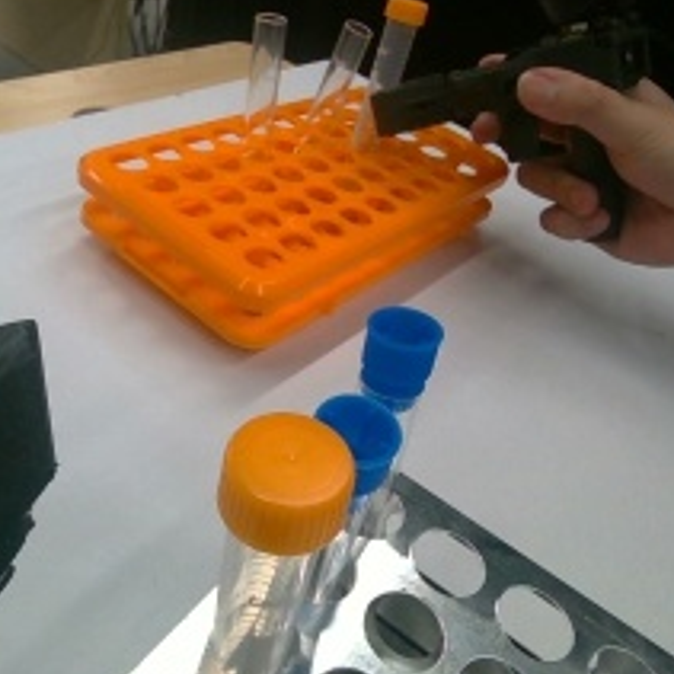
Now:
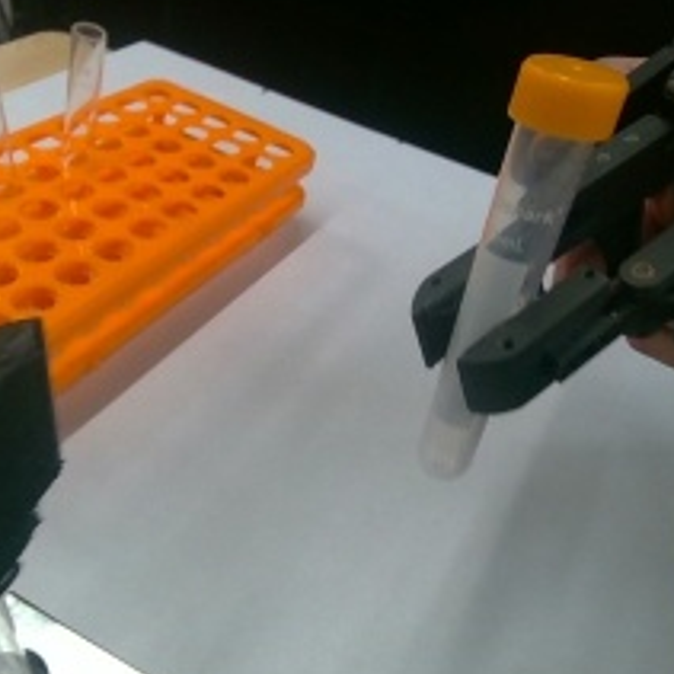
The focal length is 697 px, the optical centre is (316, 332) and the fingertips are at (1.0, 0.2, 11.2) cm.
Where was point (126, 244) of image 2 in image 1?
[364, 213]
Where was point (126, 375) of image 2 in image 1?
[343, 329]
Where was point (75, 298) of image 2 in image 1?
[329, 248]
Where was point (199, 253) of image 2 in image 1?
[414, 236]
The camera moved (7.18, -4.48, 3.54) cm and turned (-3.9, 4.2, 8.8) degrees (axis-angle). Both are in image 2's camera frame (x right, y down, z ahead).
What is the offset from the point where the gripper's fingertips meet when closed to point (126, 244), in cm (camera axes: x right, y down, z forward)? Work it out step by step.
Match in image 1: (364, 213)
Lens distortion: small
With the camera's turn undone = (364, 213) rotated by (3.9, -4.2, -8.8) degrees = (291, 162)
Parallax in x = 291 − 126 = 165 px
Pixels from centre = 291 − 316 = -25 px
Depth = (focal length × move right − pixels from centre × move ahead) / parallax = (697 × 7.18 − (-25) × 3.54) / 165 = (5004.46 − (-88.5)) / 165 = 5092.96 / 165 = 30.9 cm
Right of the camera = (x − centre x) × depth / focal length = (126 − 316) × 30.9 / 697 = -8.4 cm
Down from the camera = (y − centre y) × depth / focal length = (244 − 332) × 30.9 / 697 = -3.9 cm
Offset = (right, down, depth) − fingertips = (-8.4, -3.9, 30.9) − (1.0, 0.2, 11.2) = (-9.4, -4.1, 19.7) cm
Between the fingers? no
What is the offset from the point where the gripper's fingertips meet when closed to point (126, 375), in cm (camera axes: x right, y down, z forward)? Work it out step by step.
Match in image 1: (343, 329)
Lens distortion: small
With the camera's turn undone = (343, 329) rotated by (3.9, -4.2, -8.8) degrees = (288, 281)
Parallax in x = 288 − 126 = 162 px
Pixels from centre = 288 − 316 = -28 px
Depth = (focal length × move right − pixels from centre × move ahead) / parallax = (697 × 7.18 − (-28) × 3.54) / 162 = (5004.46 − (-99.12)) / 162 = 5103.58 / 162 = 31.5 cm
Right of the camera = (x − centre x) × depth / focal length = (126 − 316) × 31.5 / 697 = -8.6 cm
Down from the camera = (y − centre y) × depth / focal length = (375 − 332) × 31.5 / 697 = 1.9 cm
Offset = (right, down, depth) − fingertips = (-8.6, 1.9, 31.5) − (1.0, 0.2, 11.2) = (-9.6, 1.7, 20.3) cm
Between the fingers? no
